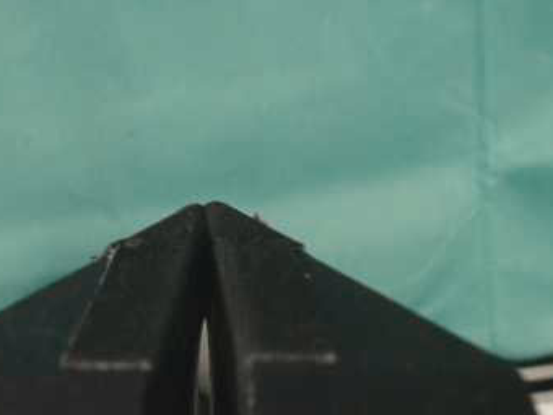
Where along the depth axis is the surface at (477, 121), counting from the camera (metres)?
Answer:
0.383 meters.
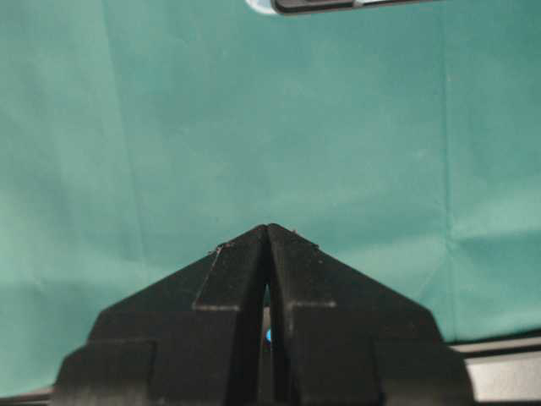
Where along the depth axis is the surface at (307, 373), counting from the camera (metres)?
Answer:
0.070 meters.
